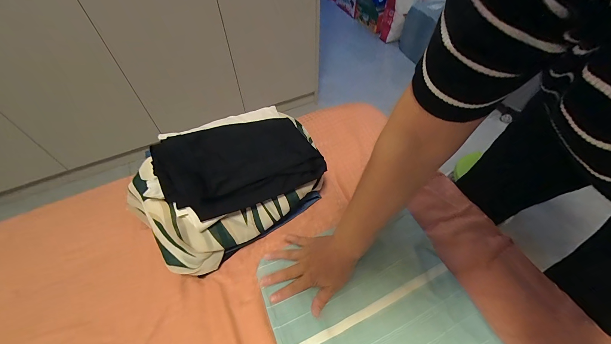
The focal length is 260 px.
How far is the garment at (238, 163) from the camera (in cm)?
45.7
